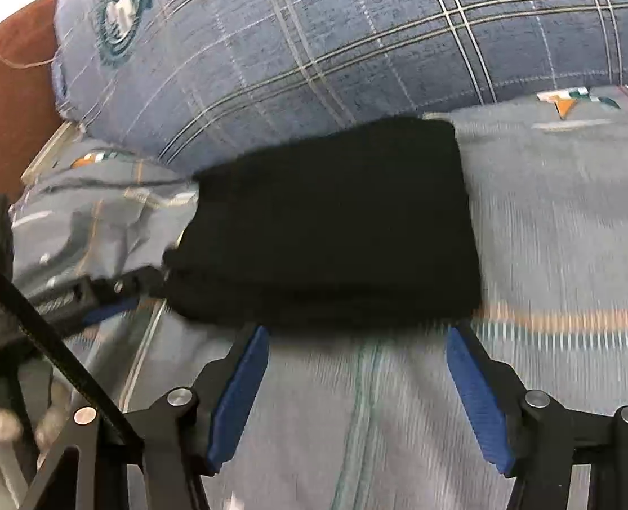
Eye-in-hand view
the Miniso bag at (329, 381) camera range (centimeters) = not visible
depth reading for pixel (470, 454) (centimeters) = 12.4
the sheet at (614, 244) distance from lens (centimeters) = 13.8
distance camera to pixel (481, 50) (centimeters) = 25.7
